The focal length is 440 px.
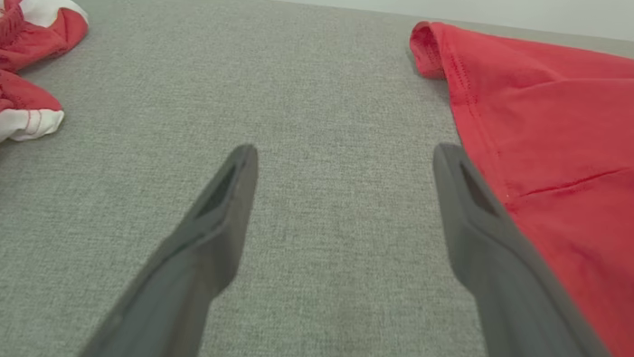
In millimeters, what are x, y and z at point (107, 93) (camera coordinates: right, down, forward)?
(-135, -55, 282)

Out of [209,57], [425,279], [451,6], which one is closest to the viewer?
[425,279]

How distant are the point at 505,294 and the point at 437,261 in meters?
0.14

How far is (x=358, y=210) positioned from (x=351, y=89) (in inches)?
4.35

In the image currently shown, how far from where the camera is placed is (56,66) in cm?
30.6

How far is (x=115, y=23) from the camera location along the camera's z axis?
36.9 centimetres

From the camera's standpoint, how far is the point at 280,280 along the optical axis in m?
0.20

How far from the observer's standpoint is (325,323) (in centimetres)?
18.4

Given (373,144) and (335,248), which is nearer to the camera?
(335,248)

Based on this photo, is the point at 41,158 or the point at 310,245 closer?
the point at 310,245

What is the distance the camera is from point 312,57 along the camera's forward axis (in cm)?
33.2

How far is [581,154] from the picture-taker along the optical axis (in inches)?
8.70

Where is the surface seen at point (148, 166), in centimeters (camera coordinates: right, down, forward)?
(-8.9, -0.7, 23.6)

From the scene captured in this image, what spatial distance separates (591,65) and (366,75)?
0.491 feet

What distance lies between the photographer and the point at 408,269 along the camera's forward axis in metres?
0.20

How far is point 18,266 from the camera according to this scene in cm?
19.3

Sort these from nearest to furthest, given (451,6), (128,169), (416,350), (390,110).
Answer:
(416,350) < (128,169) < (390,110) < (451,6)

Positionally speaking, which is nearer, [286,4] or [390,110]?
[390,110]

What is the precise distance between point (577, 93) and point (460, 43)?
8.8 centimetres

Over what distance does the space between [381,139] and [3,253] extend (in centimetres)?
19.6

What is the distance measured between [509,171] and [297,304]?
0.440ft

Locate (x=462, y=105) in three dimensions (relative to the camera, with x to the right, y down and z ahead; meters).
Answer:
(0.099, -0.049, 0.284)

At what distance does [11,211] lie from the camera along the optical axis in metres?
0.21
